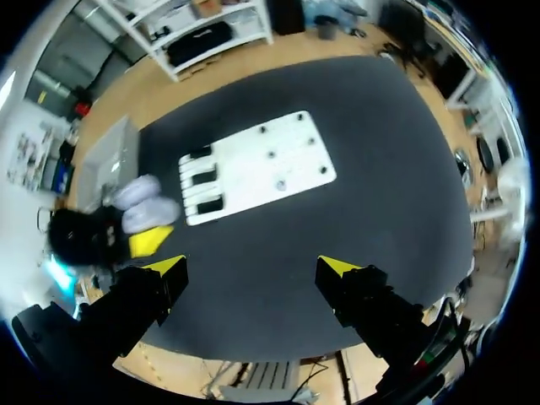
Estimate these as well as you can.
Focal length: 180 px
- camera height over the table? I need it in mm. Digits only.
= 315
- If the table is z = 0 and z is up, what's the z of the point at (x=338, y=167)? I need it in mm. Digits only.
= 0
